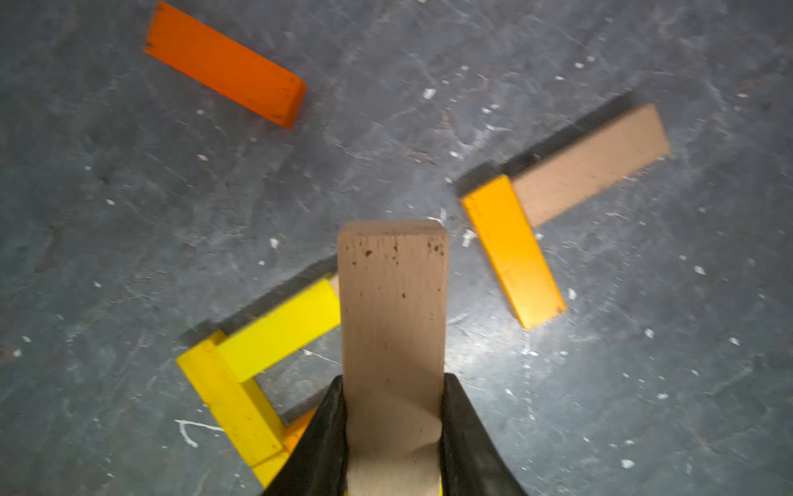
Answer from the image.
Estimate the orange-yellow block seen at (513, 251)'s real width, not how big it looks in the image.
3.0 centimetres.
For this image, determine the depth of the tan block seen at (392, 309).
7.3 centimetres.
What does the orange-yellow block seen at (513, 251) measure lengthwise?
9.0 centimetres.
